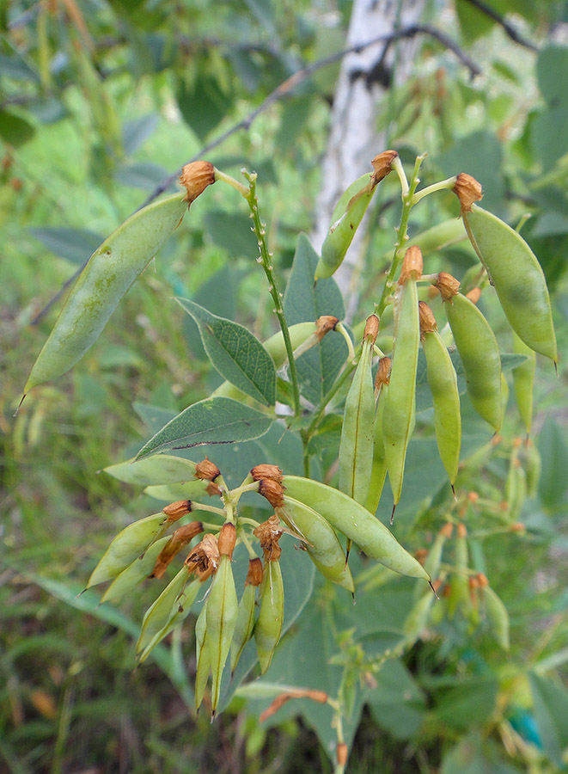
1. How long do you think the green stem at [272, 284] is, in inches?
1.3 inches.
2. How long do you think the drooping pod at [403, 372] is, in inches?
1.3 inches.
3. How long do you think the dried brown calyx at [175, 546] is, in inches?
0.4 inches.
4. Can you tell me which is farther away, the thin branch at [311, 70] or the dried brown calyx at [175, 546]?
The thin branch.
